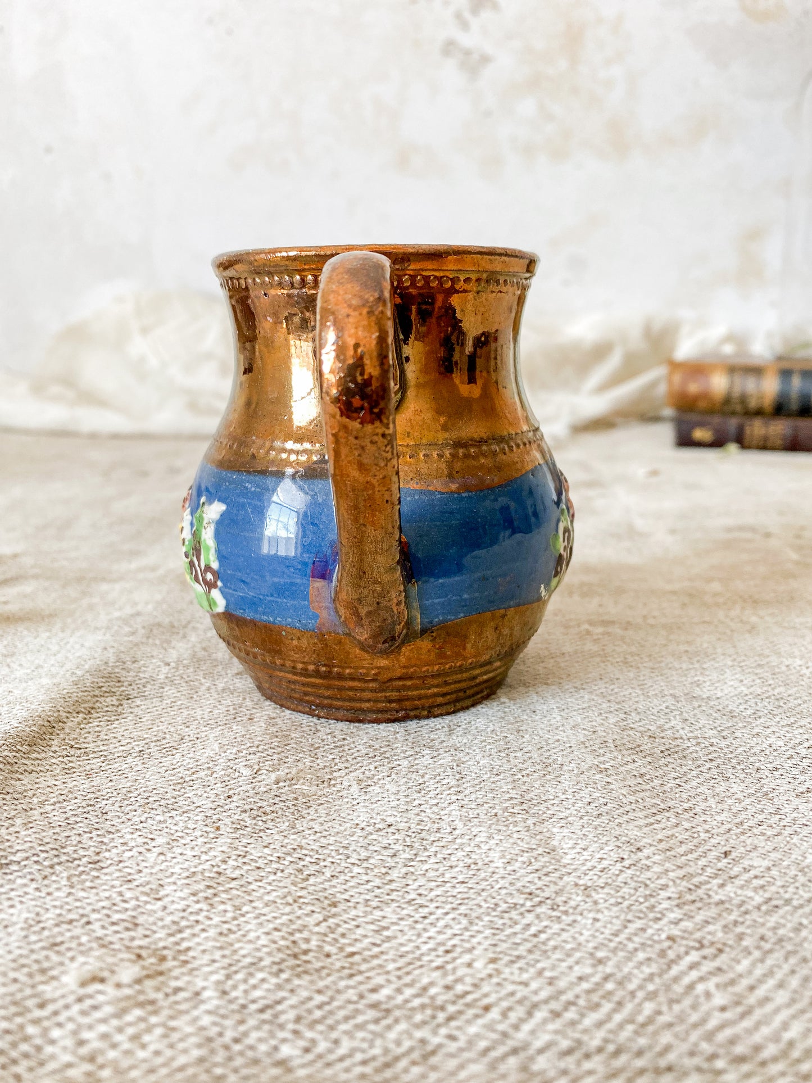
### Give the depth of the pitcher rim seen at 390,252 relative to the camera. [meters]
Somewhere near 0.352 m.

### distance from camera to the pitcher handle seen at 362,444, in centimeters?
Looks like 33.1 cm.

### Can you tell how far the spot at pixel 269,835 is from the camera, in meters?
Estimated at 0.348 m.

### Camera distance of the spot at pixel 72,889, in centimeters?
The camera is 32.8 cm from the spot at pixel 72,889.

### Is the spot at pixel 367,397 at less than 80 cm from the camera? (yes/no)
yes

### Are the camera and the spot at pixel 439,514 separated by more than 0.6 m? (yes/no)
no

